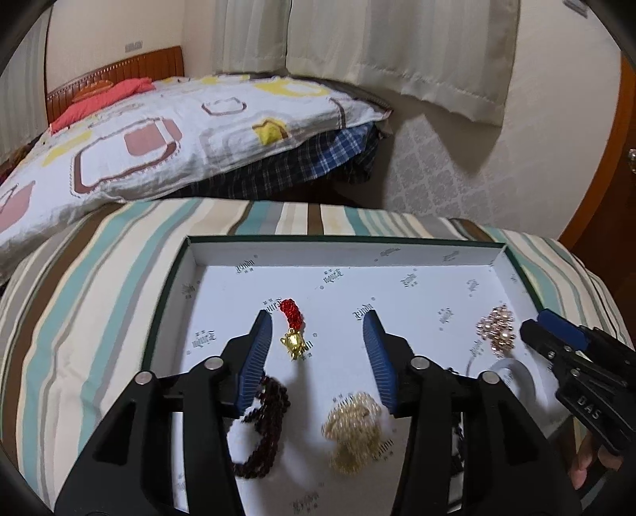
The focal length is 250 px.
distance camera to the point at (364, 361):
15.9 cm.
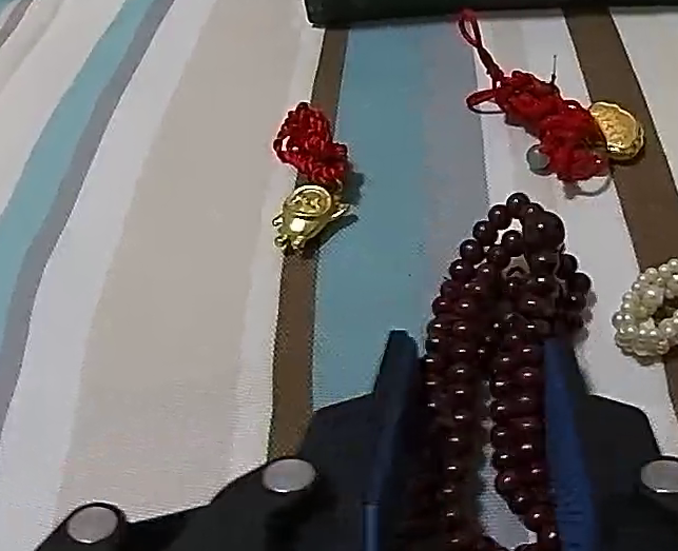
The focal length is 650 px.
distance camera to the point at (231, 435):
12.8 cm.
